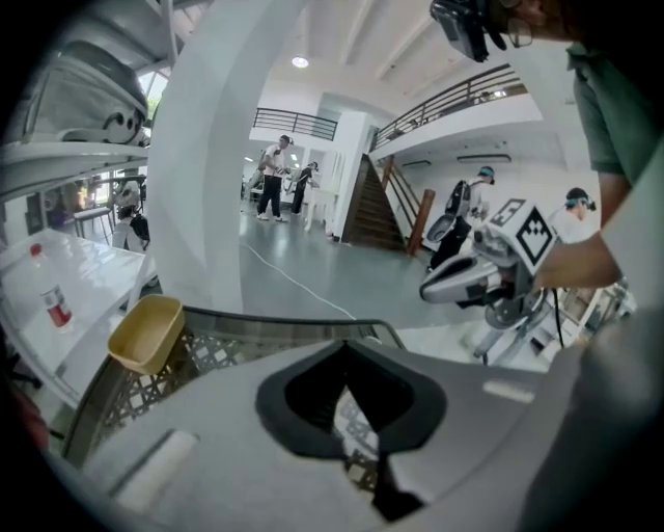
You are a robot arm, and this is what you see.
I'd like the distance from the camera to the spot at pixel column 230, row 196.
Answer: 17.4 in
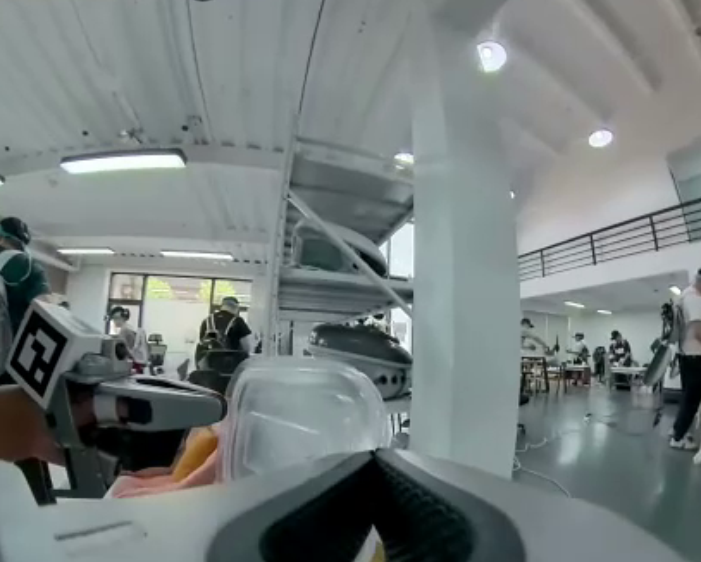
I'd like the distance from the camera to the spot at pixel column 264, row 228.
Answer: 168.0 in
